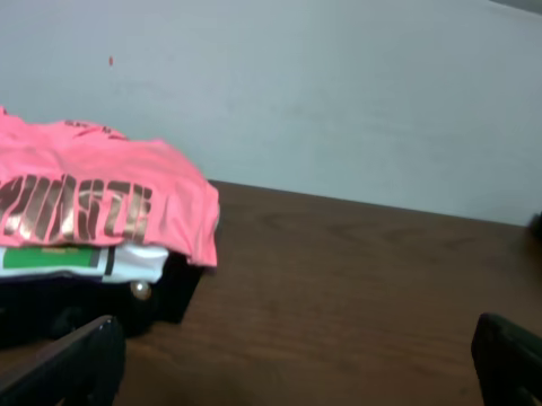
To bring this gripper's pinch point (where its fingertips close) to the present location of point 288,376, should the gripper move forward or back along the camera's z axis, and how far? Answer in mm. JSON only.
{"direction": "forward", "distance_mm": 249}

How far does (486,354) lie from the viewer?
8.6cm

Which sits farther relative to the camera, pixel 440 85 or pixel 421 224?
pixel 421 224

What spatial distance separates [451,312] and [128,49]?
1.870 ft

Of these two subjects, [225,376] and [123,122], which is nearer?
[225,376]

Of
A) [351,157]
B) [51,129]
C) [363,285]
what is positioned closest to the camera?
[51,129]

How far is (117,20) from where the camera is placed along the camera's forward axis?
1.681 ft

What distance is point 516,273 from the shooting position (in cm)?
56.4

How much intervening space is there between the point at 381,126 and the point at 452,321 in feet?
1.05

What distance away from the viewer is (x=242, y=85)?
561 millimetres

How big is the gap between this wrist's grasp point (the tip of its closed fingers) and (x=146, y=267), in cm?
27.2

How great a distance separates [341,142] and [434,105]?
0.16 metres

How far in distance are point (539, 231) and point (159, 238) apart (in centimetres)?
70.5

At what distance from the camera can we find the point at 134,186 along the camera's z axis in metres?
0.35

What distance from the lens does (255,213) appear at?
575mm

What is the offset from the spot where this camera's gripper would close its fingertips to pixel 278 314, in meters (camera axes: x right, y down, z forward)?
(0.004, 0.090, 0.312)

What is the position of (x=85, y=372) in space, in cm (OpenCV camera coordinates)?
(-4.0, 3.7, 8.1)

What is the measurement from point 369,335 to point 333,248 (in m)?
0.15

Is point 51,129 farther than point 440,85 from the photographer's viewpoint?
No

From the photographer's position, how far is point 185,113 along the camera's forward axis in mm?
580

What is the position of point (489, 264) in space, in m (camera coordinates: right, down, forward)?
(0.355, 0.100, 0.572)

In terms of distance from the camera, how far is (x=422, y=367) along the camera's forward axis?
37.9 cm

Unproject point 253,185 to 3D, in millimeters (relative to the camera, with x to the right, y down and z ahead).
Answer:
(-30, -31, 647)

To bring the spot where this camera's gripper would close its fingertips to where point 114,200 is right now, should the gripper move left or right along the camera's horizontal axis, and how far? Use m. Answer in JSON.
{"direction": "left", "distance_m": 0.144}

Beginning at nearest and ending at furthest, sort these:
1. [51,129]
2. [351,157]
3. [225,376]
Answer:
1. [225,376]
2. [51,129]
3. [351,157]

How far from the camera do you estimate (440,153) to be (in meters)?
0.63

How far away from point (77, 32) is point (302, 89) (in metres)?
0.32
